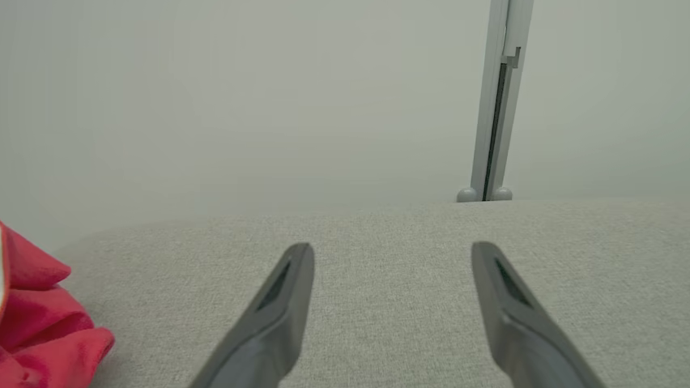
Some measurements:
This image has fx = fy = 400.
Prompt: Quick one: depth of the point at (58, 95)? A rough figure will do.
Response: 721 mm

Prompt: Find the distance between the point at (132, 201) and the camera. A rough figure will do.
Response: 803 mm

Prompt: Find the depth of the point at (36, 128). A rough figure will do.
Response: 746 mm

Prompt: How far into the scene is the point at (361, 172), counting from the camera? A rough figure will do.
Response: 768 mm

Prompt: Which is further into the scene, the point at (6, 240) or the point at (128, 199)?
Response: The point at (128, 199)

